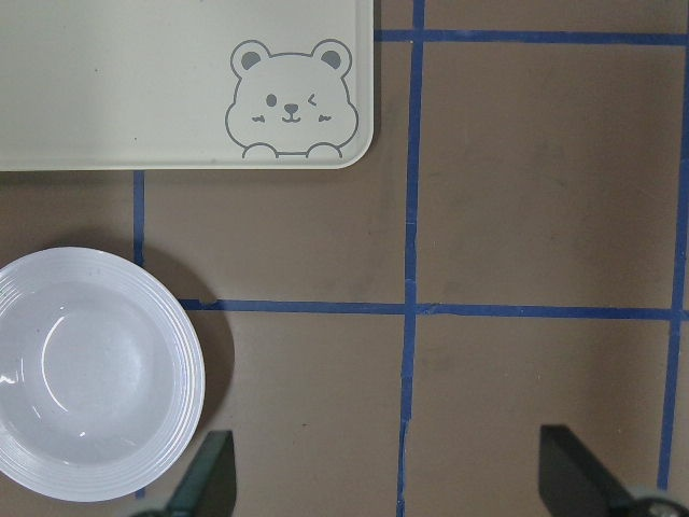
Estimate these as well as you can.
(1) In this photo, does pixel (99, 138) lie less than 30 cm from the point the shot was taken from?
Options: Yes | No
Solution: No
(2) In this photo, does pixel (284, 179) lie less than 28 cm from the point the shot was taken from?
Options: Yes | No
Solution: No
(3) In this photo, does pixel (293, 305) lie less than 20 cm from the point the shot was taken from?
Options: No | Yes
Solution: No
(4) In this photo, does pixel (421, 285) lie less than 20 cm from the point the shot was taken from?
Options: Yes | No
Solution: No
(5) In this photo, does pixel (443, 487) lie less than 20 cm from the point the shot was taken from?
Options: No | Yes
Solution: No
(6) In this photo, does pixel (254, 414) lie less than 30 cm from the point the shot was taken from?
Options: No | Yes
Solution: No
